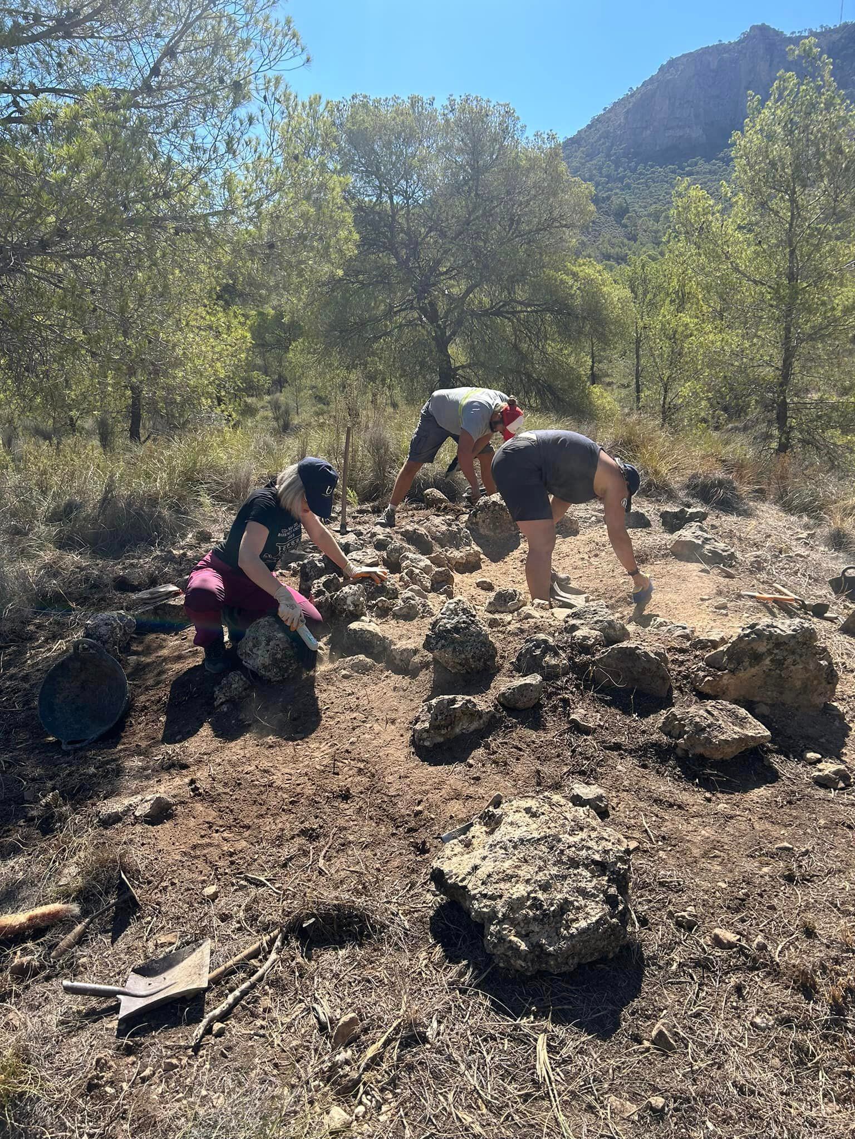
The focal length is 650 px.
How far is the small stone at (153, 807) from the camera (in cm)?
271.1
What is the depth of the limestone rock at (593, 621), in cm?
343.2
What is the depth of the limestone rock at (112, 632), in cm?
416.4
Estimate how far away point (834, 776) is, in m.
2.60
